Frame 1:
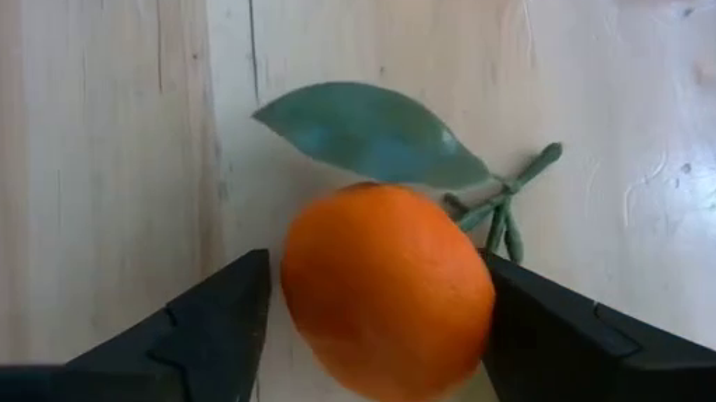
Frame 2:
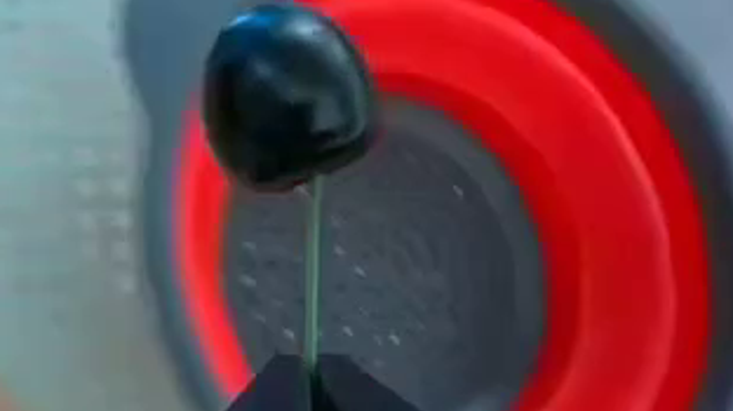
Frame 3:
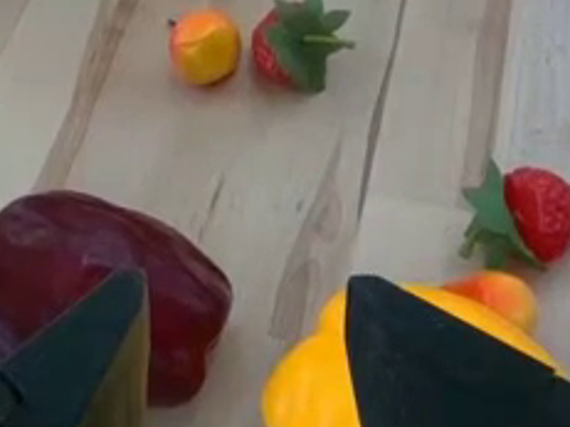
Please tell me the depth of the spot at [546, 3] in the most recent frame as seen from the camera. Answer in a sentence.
The spot at [546, 3] in the most recent frame has a depth from the camera of 35.1 centimeters.

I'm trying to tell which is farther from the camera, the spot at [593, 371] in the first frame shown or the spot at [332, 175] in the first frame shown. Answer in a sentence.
Out of the spot at [593, 371] in the first frame shown and the spot at [332, 175] in the first frame shown, the one further from the camera is the spot at [332, 175] in the first frame shown.

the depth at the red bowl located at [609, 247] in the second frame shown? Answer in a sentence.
The depth of the red bowl located at [609, 247] in the second frame shown is 28.9 centimeters.

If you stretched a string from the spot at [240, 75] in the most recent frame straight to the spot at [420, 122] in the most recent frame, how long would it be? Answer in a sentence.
From the spot at [240, 75] in the most recent frame to the spot at [420, 122] in the most recent frame it is 7.7 centimeters.

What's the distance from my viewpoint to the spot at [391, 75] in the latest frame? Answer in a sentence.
Looking through the camera, the spot at [391, 75] in the latest frame is about 33.7 centimeters away.

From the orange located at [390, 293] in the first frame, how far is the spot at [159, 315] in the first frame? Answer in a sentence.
From the orange located at [390, 293] in the first frame to the spot at [159, 315] in the first frame it is 3.8 centimeters.

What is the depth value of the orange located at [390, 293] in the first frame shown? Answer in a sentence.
The distance from the camera to the orange located at [390, 293] in the first frame shown is 7.7 centimeters.

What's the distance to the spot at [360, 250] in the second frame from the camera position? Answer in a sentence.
From where the picture was taken, the spot at [360, 250] in the second frame is about 28.8 centimeters away.

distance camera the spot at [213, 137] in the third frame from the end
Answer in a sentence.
The image puts the spot at [213, 137] in the third frame from the end at a depth of 11.0 centimeters.

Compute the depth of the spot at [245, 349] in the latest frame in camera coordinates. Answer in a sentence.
The range from the camera to the spot at [245, 349] in the latest frame is 28.2 centimeters.

